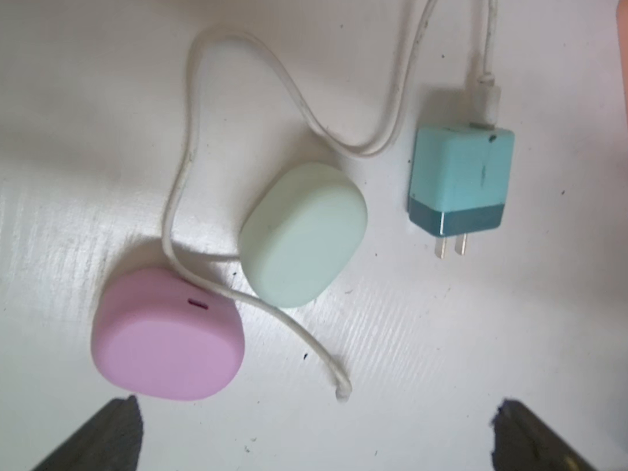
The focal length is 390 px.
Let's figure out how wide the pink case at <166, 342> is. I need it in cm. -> About 5.7 cm
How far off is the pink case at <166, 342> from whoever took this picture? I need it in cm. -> About 14.2 cm
